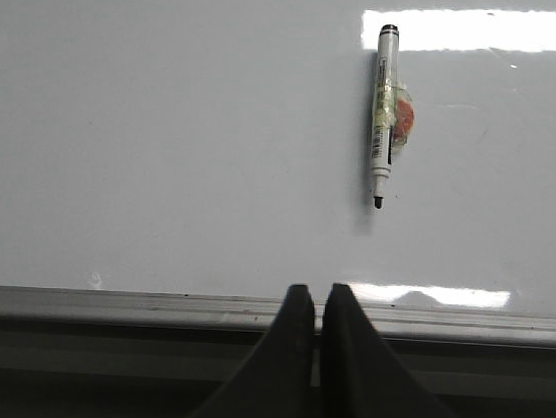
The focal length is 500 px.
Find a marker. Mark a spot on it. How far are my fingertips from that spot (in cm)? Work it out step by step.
Where the fingertips would meet: at (318, 320), depth ≈ 11.6 cm
Marker: at (384, 118), depth ≈ 34.3 cm
Forward = object depth - fingertip depth = 34.3 - 11.6 = 22.7 cm
Right of the fingertips ≈ 4.4 cm
Down from the fingertips ≈ -7.5 cm
Total distance = sqrt(forward^2 + right^2 + down^2) = sqrt(22.7^2 + 4.4^2 + (-7.5)^2) = 24.3 cm
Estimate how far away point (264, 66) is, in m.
0.38
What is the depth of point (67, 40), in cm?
37.6
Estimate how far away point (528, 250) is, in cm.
34.3
